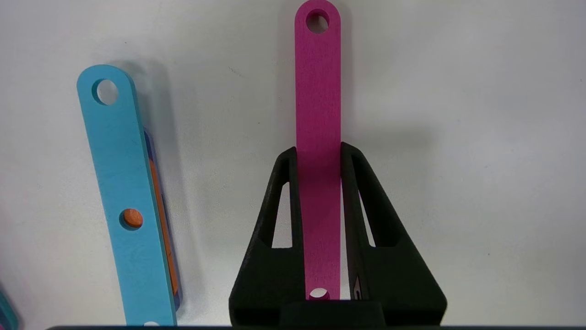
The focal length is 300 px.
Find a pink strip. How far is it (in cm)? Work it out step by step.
Location: (318, 57)
Edges: (296, 150), (339, 149)
Span in pixels = √((339 − 296)² + (150 − 149)²) = 43 px
Real span ≈ 1.8 cm
Depth = focal length × real span / span in pixels = 300 × 1.8 / 43 = 12.6 cm
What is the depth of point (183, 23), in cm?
11.9
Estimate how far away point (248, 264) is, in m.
0.082
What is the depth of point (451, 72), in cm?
12.6
